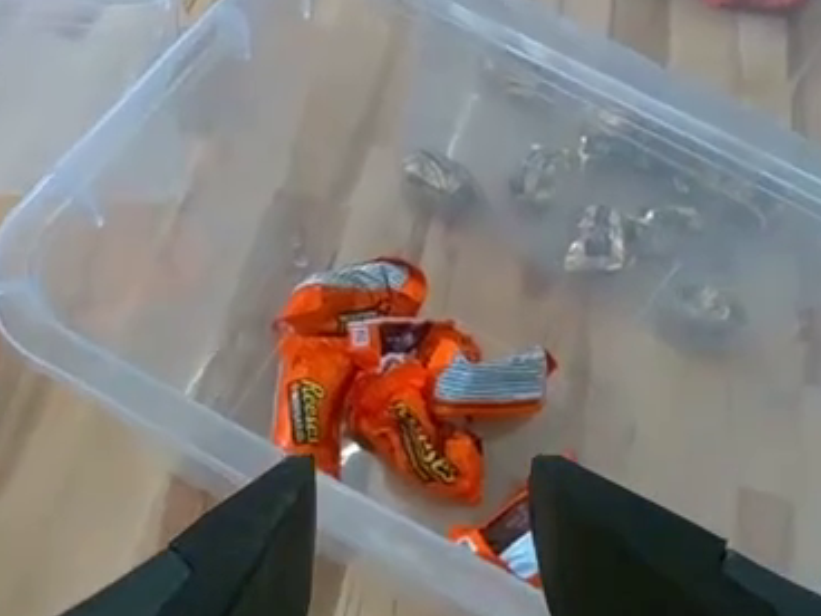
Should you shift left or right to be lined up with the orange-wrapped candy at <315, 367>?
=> left
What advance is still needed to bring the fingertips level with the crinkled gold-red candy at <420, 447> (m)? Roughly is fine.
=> 0.19 meters
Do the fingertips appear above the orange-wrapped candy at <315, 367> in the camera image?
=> no
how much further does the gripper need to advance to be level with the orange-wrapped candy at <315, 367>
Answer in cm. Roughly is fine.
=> 22 centimeters
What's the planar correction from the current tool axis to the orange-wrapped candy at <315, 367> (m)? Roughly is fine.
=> 0.04 meters left and 0.06 meters down
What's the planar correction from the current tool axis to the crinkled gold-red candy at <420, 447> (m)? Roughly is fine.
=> 0.01 meters right and 0.08 meters down
